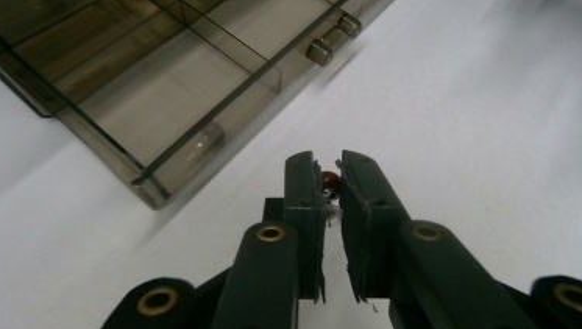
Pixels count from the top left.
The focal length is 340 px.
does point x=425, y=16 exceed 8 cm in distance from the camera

Yes.

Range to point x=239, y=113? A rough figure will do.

~14 cm.

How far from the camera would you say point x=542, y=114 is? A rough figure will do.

~17 cm.

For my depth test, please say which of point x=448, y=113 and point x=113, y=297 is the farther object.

Point x=448, y=113.

